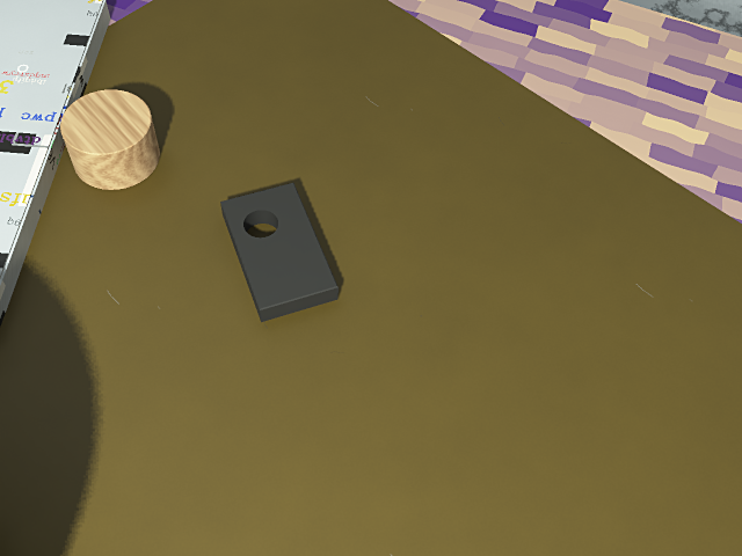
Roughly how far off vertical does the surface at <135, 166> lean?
0°.

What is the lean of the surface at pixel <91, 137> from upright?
90°.

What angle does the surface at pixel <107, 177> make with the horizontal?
90°.

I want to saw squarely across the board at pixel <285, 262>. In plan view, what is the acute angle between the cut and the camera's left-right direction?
25°.

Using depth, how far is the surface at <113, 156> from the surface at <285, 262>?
4 inches.

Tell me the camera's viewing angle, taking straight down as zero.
34°.

